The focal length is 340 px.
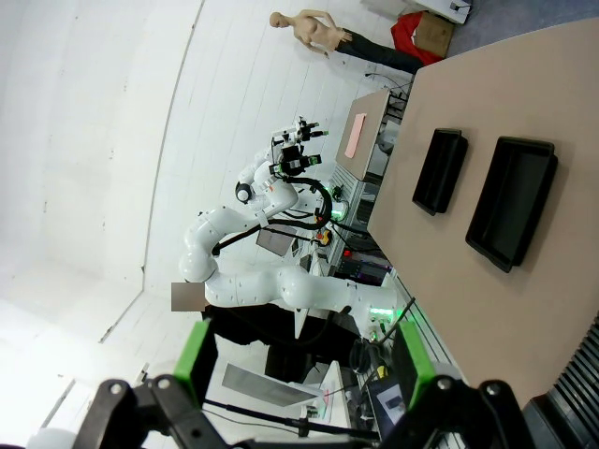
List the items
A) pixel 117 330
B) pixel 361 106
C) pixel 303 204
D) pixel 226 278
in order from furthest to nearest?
1. pixel 117 330
2. pixel 361 106
3. pixel 303 204
4. pixel 226 278

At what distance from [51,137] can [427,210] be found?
13.766ft

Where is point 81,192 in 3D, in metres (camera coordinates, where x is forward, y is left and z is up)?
(3.325, 2.567, 0.482)

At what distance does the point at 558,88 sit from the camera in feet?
1.196

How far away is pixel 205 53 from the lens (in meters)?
3.116

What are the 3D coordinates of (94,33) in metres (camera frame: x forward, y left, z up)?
(2.840, 2.390, 2.318)

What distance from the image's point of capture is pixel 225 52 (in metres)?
3.139

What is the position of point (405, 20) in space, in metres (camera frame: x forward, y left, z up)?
(2.660, -1.017, 2.061)

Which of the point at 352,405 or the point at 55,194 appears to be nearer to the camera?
the point at 352,405

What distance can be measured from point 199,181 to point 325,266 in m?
1.889

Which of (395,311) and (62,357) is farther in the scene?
(62,357)

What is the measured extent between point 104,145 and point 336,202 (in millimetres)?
2758

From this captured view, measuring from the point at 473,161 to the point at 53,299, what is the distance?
12.418 ft

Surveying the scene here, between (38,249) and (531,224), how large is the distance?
4.811m

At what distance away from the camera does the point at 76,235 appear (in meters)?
3.446

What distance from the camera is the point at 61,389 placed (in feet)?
6.109

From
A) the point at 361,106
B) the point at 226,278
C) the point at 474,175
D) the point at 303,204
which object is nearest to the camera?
the point at 474,175

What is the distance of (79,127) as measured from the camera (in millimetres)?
3124

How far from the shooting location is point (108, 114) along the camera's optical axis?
3137mm

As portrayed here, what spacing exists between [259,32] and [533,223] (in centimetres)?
355.1

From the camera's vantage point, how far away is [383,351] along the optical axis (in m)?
1.034

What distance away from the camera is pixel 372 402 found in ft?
2.517
